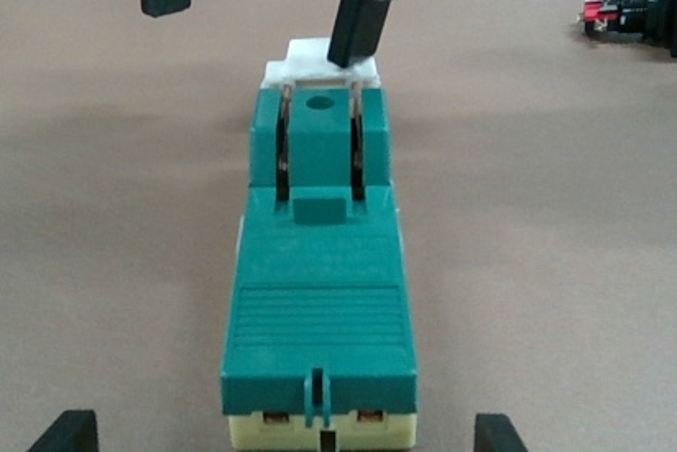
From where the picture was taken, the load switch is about 0.15 metres away.
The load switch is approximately 0.04 metres in width.
